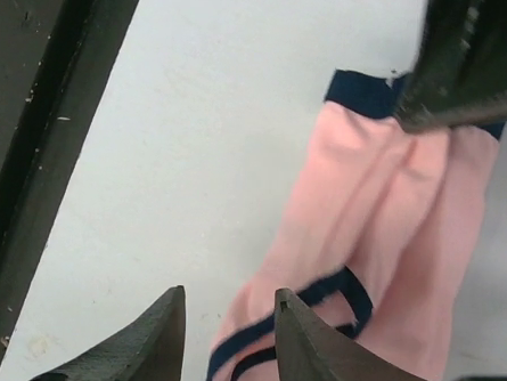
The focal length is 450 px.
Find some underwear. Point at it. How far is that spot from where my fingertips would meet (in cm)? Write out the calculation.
Where the fingertips would meet: pixel (228, 297), depth ~ 14.9 cm
Underwear: pixel (375, 243), depth ~ 20.6 cm
Ahead = object depth - fingertip depth = 20.6 - 14.9 = 5.7 cm
Right of the fingertips ~ 6.7 cm
Down from the fingertips ~ -1.8 cm
Straight-line distance = sqrt(ahead**2 + right**2 + down**2) = sqrt(5.7**2 + 6.7**2 + (-1.8)**2) = 9.0 cm
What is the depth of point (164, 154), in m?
0.230
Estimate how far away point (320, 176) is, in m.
0.209
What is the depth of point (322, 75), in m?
0.222
